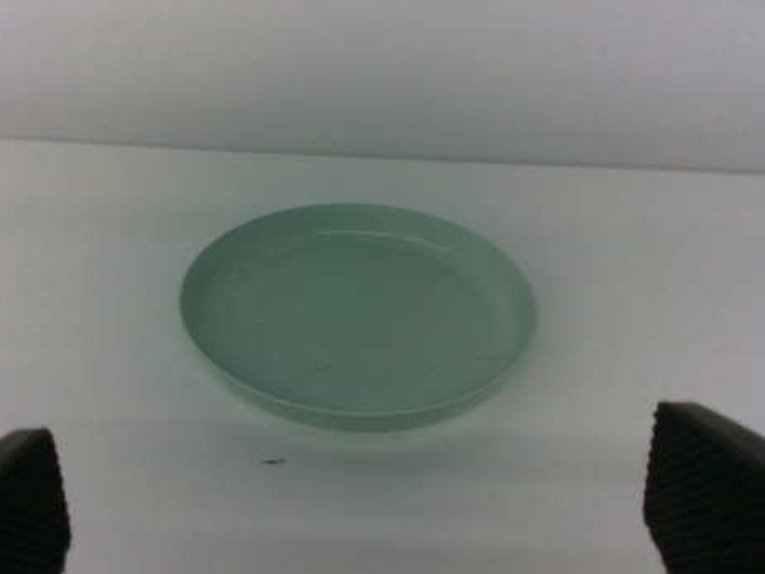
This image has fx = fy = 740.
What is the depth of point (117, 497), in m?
0.307
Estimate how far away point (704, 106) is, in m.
0.592
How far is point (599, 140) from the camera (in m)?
0.612
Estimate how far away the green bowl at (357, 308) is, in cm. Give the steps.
Real size ≈ 19.0 cm
Opposite edges: (183, 317), (535, 317)
Apparent size = 535 - 183 = 352 px
Distance from the camera = focal length · real size / apparent size = 740 · 19.0 / 352 = 39.9 cm
